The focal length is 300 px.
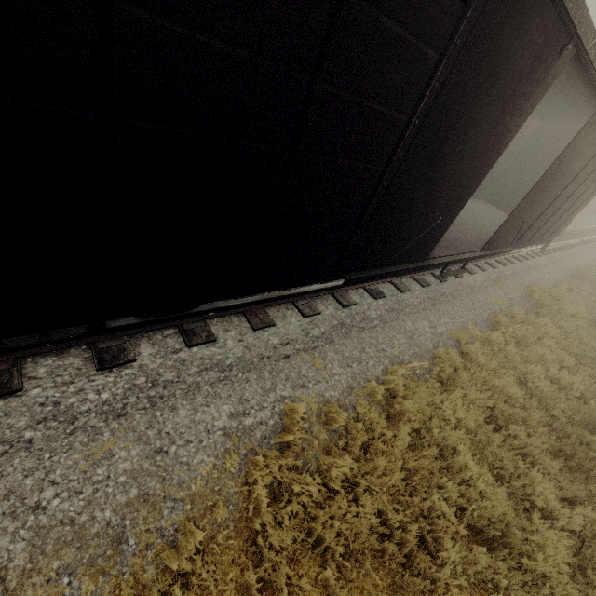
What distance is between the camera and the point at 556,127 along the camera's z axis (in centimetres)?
1180

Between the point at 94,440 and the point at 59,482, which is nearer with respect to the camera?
the point at 59,482

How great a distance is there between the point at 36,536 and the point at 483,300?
1030cm

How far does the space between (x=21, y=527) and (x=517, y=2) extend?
20.7ft

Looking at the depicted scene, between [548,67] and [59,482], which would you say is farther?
[548,67]

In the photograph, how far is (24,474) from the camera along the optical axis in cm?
267

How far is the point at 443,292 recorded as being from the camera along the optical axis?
8172 mm

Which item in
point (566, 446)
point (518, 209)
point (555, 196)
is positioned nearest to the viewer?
point (566, 446)

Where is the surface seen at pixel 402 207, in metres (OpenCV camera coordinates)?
(1.42, -1.23, 4.05)

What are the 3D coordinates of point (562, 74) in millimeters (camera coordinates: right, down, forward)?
(5682, -4801, 6414)

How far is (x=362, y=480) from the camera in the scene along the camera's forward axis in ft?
12.7

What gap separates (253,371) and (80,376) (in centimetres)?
205

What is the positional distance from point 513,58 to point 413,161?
1.45 metres

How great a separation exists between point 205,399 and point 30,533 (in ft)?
5.87

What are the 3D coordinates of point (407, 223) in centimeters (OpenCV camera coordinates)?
(163, -110, 444)

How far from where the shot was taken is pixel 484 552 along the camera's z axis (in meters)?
3.58

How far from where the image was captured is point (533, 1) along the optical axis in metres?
2.87

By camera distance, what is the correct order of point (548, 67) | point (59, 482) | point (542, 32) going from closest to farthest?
point (59, 482) < point (542, 32) < point (548, 67)

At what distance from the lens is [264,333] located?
4.72m

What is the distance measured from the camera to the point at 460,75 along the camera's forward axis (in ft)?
9.81

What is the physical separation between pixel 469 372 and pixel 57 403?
7015 mm

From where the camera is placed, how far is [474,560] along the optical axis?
3521 millimetres
